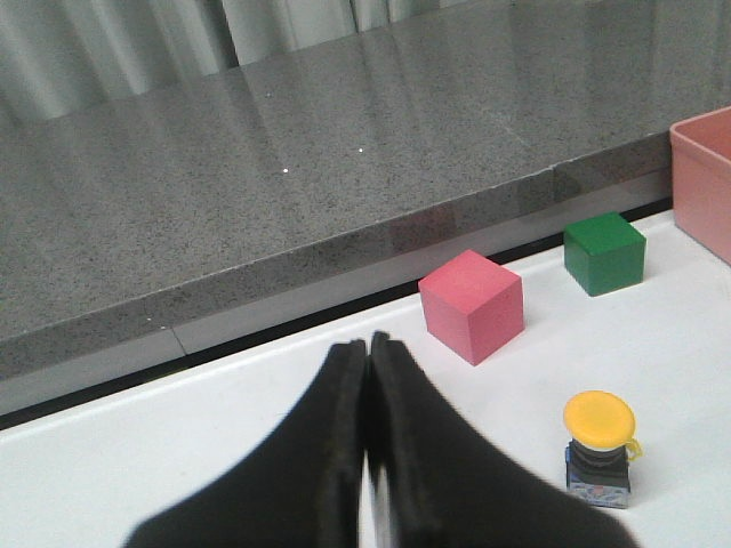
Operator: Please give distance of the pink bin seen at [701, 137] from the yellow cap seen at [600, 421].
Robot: roughly 12.5 in
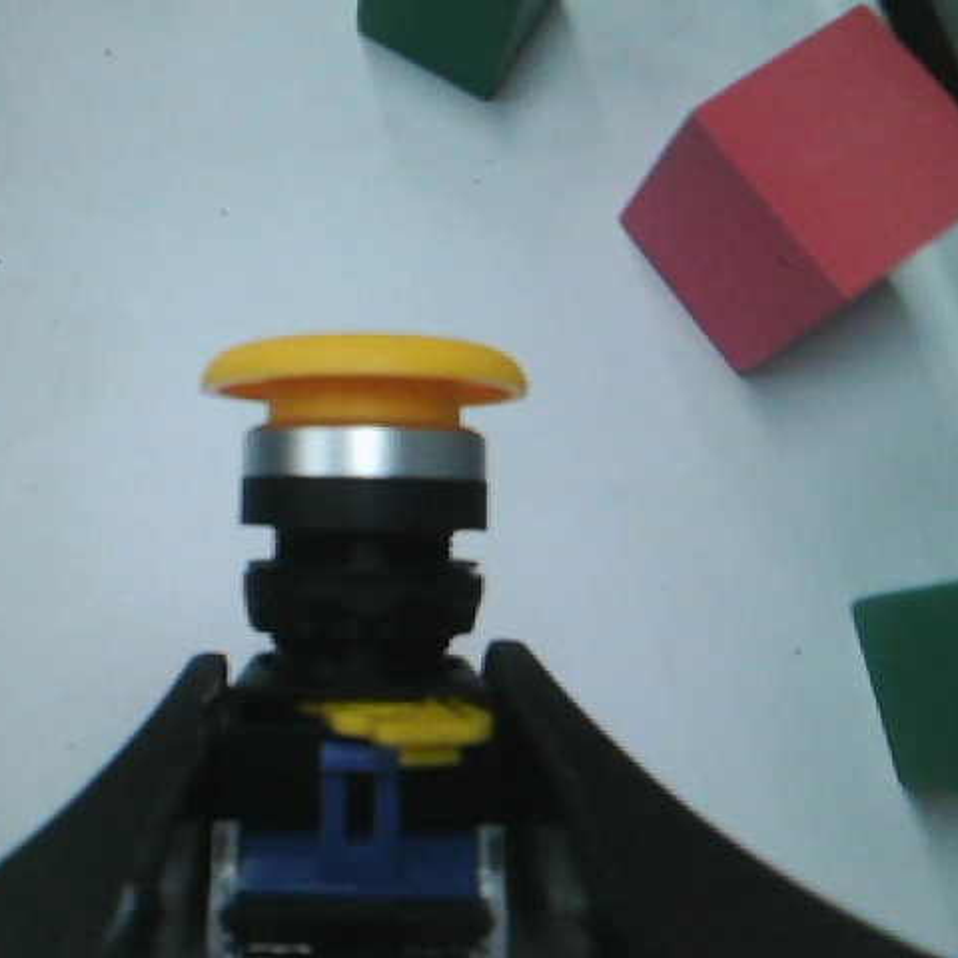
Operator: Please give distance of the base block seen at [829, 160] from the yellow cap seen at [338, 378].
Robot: roughly 7.6 in
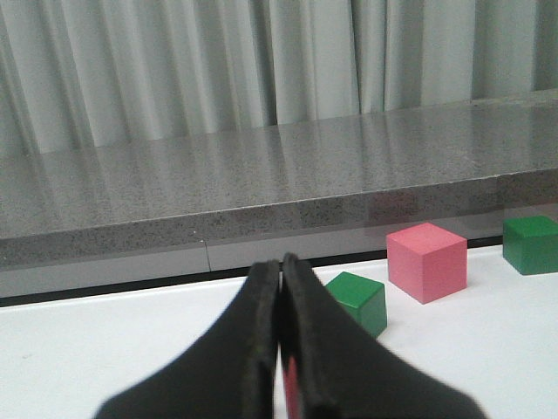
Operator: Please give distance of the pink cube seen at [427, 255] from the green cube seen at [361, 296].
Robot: roughly 3.6 in
